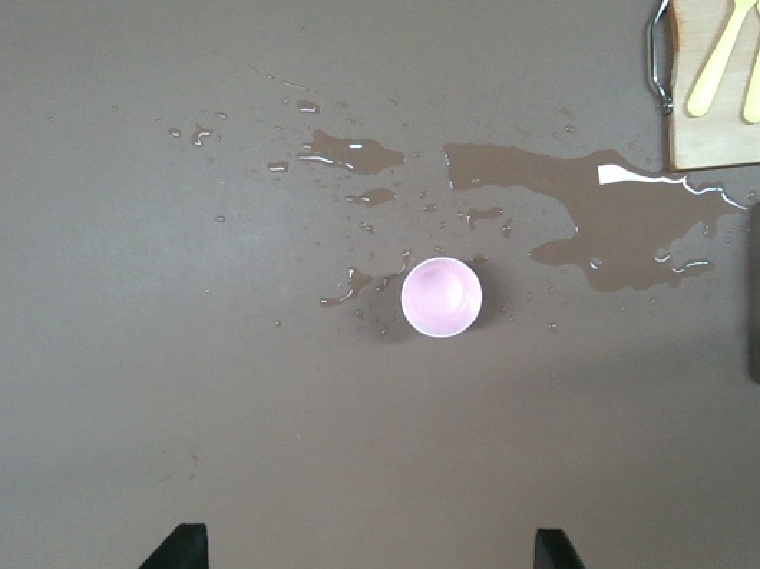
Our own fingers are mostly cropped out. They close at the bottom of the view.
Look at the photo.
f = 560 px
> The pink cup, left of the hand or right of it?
right
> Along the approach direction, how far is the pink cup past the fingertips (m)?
approximately 0.417 metres
